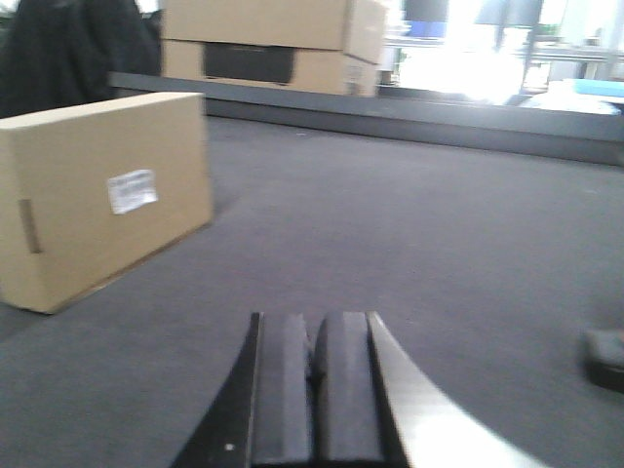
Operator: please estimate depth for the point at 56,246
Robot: The point at 56,246 sits about 38.6 centimeters away.
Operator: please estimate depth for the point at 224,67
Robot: The point at 224,67 sits about 113.4 centimeters away.
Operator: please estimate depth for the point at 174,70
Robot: The point at 174,70 sits about 119.5 centimeters away.
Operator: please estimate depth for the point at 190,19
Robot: The point at 190,19 sits about 112.9 centimeters away.
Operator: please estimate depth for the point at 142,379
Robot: The point at 142,379 sits about 32.5 centimeters away.
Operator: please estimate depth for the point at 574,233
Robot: The point at 574,233 sits about 55.8 centimeters away.
